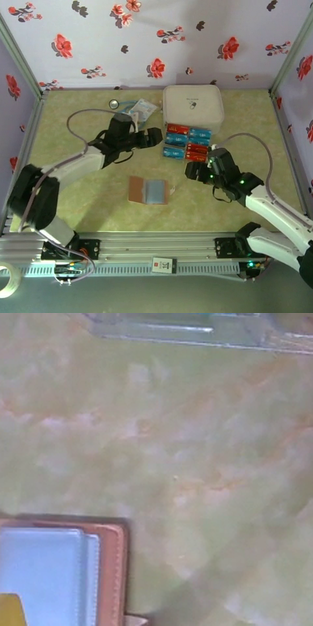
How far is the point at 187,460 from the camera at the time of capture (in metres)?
0.24

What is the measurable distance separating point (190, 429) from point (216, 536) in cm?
5.0

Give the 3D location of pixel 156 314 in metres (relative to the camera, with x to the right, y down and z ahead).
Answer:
(0.000, -0.078, 0.252)

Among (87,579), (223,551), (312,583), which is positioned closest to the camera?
(312,583)

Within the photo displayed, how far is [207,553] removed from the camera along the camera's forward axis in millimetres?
228

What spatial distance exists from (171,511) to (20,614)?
142 millimetres

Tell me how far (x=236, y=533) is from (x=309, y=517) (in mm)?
33

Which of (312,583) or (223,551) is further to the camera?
(223,551)

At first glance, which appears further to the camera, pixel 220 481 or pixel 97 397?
pixel 97 397

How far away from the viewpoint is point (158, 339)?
0.25 metres

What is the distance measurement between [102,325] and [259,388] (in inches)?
3.91

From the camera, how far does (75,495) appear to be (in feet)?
0.89

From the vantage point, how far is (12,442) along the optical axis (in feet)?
0.98

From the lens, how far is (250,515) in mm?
218

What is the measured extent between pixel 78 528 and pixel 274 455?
0.11 m

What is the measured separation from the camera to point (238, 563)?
21.9cm

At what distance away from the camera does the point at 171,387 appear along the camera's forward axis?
0.800 ft

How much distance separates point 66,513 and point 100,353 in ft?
0.28

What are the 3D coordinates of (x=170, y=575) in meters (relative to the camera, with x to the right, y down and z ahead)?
(0.007, 0.047, 0.237)

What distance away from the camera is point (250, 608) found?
8.48 inches

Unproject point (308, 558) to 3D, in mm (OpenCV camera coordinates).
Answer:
(61, 35, 203)

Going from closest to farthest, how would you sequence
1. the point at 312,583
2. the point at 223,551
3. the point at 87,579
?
the point at 312,583
the point at 223,551
the point at 87,579

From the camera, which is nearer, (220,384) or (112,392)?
(220,384)
